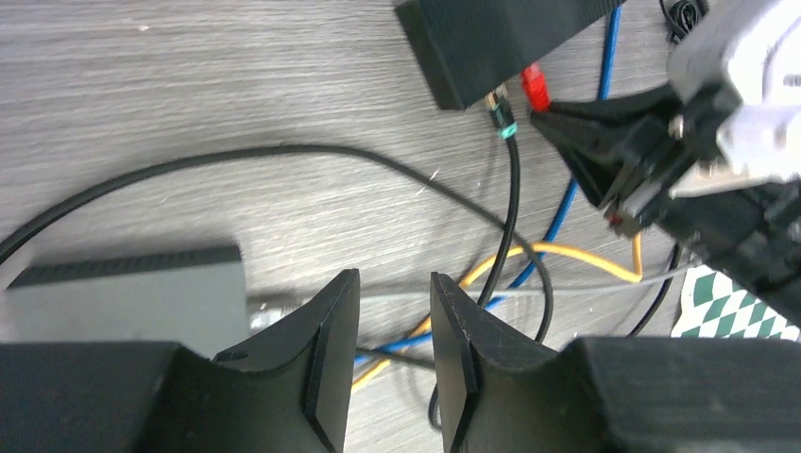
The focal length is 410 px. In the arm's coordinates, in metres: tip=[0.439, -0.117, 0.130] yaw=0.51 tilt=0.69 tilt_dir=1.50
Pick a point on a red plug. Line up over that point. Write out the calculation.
Red plug: pixel (532, 75)
Where the gripper would land: (315, 203)
Error right in the picture ≈ 0.143 m
Error up in the picture ≈ 0.077 m
Picture right, in the arm's axes = (cos(yaw), sin(yaw)) = (cos(0.51), sin(0.51)) = (0.873, 0.488)
Picture up, in the arm's axes = (-sin(yaw), cos(yaw)) = (-0.488, 0.873)
Move = error right × picture right + error up × picture up = 0.143 × (0.873, 0.488) + 0.077 × (-0.488, 0.873) = (0.087, 0.137) m
Target = tip + move = (0.439, -0.117) + (0.087, 0.137) = (0.526, 0.020) m
Length of the move = √(0.087² + 0.137²) = 0.162 m
Lined up already (within 0.02 m)? 0.162 ≥ 0.02, so no
